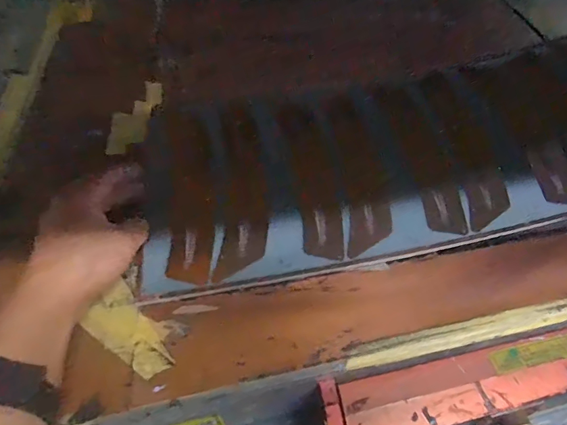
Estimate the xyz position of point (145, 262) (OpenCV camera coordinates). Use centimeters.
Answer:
(-11.9, 4.4, 43.5)

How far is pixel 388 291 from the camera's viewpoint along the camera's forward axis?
40.6 centimetres

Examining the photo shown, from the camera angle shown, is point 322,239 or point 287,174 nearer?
point 322,239

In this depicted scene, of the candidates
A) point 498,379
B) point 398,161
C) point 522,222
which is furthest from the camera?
point 398,161

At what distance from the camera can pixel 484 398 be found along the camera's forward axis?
352 mm

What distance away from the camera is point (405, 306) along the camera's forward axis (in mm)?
398

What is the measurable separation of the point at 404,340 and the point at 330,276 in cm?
8.9

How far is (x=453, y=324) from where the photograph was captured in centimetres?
38.0

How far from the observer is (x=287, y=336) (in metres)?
0.378

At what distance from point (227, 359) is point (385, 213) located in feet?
0.642

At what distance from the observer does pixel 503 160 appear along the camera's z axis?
1.450 feet

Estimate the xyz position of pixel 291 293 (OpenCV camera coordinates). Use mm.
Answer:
(9, 72, 406)

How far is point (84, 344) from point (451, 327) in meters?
0.299

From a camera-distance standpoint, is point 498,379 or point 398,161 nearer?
point 498,379

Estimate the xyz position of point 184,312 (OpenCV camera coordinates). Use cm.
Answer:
(-8.0, 8.3, 40.3)

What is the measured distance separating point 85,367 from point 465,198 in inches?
14.13

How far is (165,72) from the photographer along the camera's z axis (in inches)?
24.73

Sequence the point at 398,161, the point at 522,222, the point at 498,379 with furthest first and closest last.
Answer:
the point at 398,161
the point at 522,222
the point at 498,379

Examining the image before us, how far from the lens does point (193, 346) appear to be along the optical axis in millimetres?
382

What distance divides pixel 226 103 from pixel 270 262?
0.228 metres

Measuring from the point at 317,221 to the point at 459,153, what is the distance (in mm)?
173

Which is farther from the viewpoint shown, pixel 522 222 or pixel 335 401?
pixel 522 222

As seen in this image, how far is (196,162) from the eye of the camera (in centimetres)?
50.2
